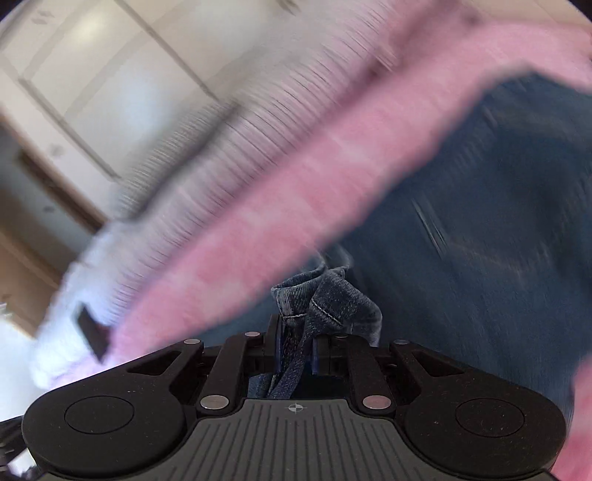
### Is the separation between the pink bedcover located at (258, 207) and the camera under 600 millimetres? Answer yes or no.
Yes.

### Which is nearer in depth, the surface at (259, 361) or the surface at (191, 276)?
The surface at (259, 361).

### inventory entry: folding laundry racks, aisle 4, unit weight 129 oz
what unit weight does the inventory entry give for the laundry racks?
129 oz

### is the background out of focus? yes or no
yes, it's blurry

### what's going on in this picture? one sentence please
a black gripper is pinching a bunched-up bit of dark blue denim lying on a pink bedcover, with a blurry striped bundle and pale panels behind.

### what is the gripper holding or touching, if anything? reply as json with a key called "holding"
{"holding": "dark blue denim cloth"}

